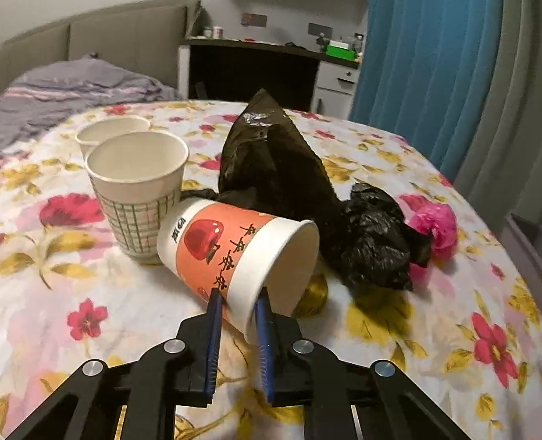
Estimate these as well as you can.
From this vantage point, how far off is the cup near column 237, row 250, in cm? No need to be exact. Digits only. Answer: 12
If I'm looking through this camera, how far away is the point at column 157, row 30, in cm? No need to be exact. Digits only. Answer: 123
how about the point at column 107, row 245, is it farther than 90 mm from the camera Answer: Yes.
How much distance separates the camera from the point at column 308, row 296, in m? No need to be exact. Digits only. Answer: 0.18
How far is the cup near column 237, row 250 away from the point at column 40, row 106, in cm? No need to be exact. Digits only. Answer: 157
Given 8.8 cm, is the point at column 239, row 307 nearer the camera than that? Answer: No.
